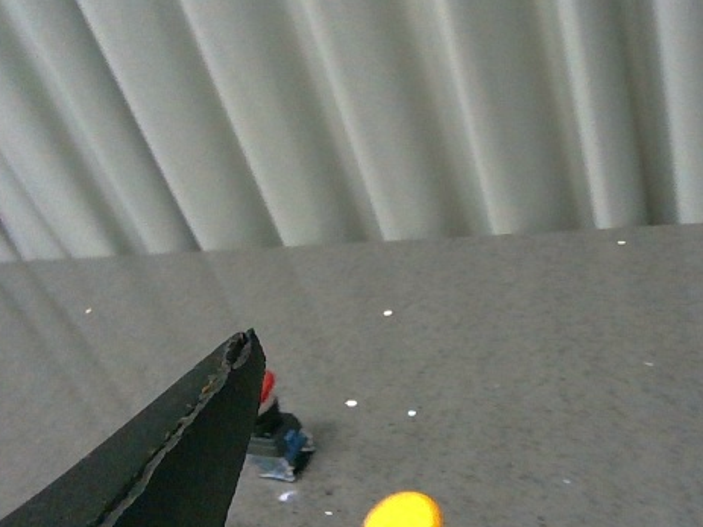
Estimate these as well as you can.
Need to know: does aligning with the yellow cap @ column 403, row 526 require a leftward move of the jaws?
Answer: yes
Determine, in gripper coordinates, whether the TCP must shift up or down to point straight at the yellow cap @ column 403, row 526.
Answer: down
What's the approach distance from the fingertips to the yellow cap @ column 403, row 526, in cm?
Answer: 9.1cm
